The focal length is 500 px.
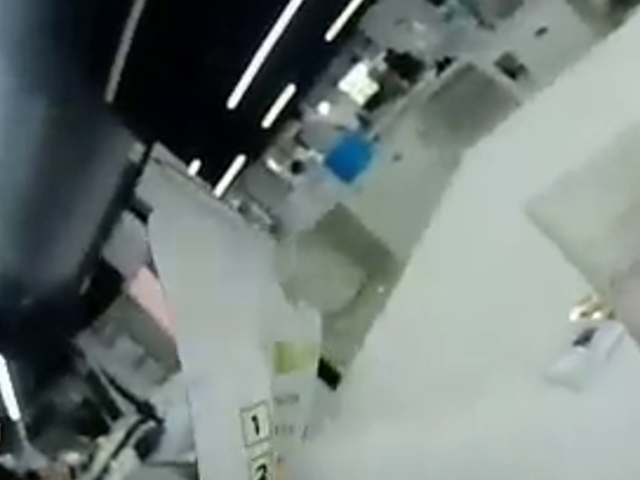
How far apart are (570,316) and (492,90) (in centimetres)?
171.4

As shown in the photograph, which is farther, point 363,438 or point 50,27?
point 50,27

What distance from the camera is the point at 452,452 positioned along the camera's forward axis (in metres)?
0.403

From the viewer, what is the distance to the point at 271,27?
15.819 ft

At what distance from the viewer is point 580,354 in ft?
1.187

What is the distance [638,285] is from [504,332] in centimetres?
34.3

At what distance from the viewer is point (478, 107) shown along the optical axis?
201.4 centimetres

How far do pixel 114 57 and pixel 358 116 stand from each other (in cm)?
278.8

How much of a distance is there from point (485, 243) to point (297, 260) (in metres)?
3.298

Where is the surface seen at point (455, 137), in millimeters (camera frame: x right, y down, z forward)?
(625, -476, 2209)

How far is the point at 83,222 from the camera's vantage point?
75.0 centimetres

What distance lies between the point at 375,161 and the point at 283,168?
2477 mm

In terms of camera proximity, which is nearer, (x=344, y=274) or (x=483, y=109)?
(x=483, y=109)

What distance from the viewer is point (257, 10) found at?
177.50 inches

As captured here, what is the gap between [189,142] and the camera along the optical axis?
5.551 metres

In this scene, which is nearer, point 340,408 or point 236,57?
point 340,408

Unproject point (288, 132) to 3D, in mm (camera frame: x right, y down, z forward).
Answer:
(-330, -1194, 5469)

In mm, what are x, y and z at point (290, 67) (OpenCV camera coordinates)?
(-273, -1902, 5249)

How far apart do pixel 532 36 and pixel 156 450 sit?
2.293m

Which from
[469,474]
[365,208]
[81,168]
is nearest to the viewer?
[469,474]

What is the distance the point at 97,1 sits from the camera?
2749 mm

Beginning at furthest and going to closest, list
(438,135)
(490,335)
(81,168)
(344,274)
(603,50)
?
(344,274)
(438,135)
(603,50)
(81,168)
(490,335)

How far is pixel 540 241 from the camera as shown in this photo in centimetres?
57.5
